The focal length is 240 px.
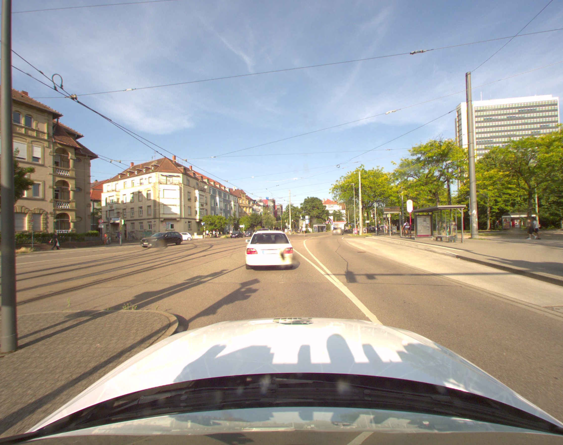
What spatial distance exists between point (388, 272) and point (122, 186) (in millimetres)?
65912

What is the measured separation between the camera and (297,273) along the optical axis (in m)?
8.38

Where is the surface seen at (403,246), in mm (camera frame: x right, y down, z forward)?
(8162, 1618, 15906)

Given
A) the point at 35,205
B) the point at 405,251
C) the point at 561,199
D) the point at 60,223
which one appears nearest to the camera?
the point at 405,251

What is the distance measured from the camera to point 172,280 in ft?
24.2

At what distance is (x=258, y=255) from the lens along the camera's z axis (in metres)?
8.02

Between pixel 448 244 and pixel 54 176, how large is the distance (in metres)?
40.8

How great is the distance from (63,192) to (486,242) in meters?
44.6

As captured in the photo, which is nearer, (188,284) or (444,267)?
(188,284)

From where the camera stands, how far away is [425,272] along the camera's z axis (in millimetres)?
7716

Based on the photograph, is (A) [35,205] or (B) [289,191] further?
(B) [289,191]

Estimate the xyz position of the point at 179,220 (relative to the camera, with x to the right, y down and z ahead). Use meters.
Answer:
(-22.23, -0.33, 53.60)

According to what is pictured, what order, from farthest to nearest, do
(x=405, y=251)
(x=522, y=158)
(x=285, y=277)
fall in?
1. (x=522, y=158)
2. (x=405, y=251)
3. (x=285, y=277)

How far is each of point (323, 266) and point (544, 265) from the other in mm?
6905

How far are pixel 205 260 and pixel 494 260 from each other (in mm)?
12139

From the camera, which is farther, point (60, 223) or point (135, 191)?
point (135, 191)

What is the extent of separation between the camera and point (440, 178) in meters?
26.5

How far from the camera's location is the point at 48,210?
2905 centimetres

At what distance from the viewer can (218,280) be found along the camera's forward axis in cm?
729

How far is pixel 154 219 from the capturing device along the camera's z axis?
51.7m

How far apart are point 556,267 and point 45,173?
42.3 m

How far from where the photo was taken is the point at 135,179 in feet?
183

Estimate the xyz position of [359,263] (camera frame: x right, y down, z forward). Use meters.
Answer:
(3.40, 1.73, 10.33)
